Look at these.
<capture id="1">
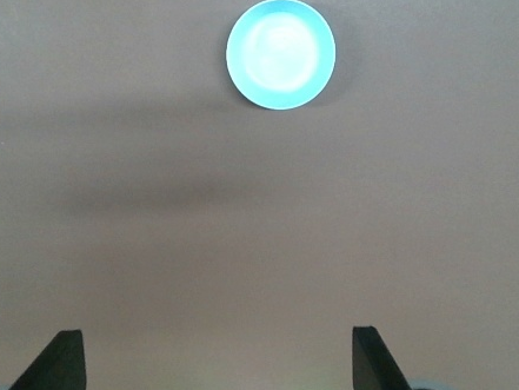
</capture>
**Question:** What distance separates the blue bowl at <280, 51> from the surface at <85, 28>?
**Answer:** approx. 23.8 cm

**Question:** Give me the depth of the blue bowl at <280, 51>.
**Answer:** approx. 53.6 cm

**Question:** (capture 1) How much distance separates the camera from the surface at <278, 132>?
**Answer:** approx. 57.2 cm

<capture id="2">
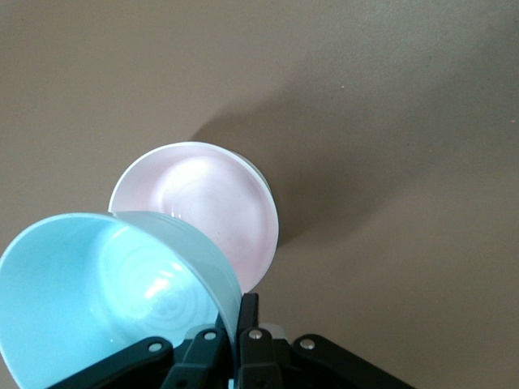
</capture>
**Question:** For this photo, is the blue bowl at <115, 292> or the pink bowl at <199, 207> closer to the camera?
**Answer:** the blue bowl

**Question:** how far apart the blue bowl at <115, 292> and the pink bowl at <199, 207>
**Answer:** approx. 9.3 cm

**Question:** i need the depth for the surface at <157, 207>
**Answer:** approx. 26.0 cm

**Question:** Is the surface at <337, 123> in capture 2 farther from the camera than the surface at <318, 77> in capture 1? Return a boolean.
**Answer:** false

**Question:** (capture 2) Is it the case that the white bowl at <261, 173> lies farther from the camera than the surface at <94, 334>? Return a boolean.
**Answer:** true

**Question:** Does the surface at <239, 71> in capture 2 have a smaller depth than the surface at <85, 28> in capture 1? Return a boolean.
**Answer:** true

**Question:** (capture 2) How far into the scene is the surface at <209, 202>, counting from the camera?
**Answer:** approx. 25.6 cm

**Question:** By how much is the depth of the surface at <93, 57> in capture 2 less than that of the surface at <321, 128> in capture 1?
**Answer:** 30.6 cm

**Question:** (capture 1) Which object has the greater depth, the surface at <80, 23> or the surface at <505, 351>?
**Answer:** the surface at <505, 351>

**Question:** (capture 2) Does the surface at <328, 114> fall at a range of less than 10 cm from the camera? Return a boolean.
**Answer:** false

